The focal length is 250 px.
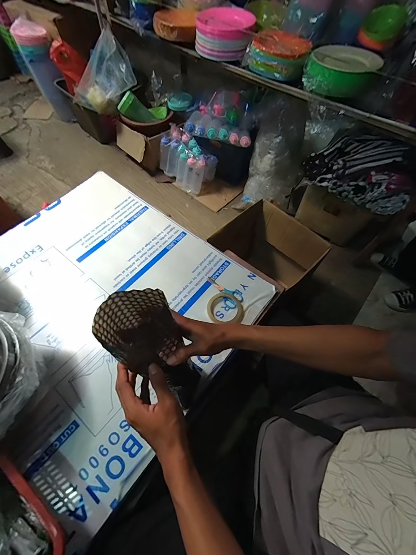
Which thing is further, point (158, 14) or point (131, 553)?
point (158, 14)

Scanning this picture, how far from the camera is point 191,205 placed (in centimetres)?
151.9

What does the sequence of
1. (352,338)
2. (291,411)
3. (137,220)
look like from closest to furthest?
(352,338), (291,411), (137,220)

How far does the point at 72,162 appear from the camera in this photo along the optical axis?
164.3 cm

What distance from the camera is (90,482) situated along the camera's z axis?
49.6cm

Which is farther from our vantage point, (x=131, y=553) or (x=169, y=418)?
(x=131, y=553)

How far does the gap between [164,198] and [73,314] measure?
1067 mm

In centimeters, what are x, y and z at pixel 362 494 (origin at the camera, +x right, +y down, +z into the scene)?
(19.2, 26.9, 30.7)

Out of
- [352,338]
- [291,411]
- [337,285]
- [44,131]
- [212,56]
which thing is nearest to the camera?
[352,338]

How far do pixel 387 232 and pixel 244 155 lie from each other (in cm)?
83.4

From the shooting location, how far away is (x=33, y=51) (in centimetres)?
147.6

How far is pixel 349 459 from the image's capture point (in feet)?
1.090

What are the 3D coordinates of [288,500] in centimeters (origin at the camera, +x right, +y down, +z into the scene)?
(11.9, 33.0, 36.7)

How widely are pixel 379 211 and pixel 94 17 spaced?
1.681 m

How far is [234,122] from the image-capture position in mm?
1382

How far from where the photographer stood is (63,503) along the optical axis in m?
0.478

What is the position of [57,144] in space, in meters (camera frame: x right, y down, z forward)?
(-1.051, -0.924, 1.723)

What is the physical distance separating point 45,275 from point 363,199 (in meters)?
1.255

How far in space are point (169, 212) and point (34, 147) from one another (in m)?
1.089

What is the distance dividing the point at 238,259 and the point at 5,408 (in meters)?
0.647

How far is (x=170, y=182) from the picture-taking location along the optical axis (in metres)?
1.604

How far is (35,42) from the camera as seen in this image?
1453mm
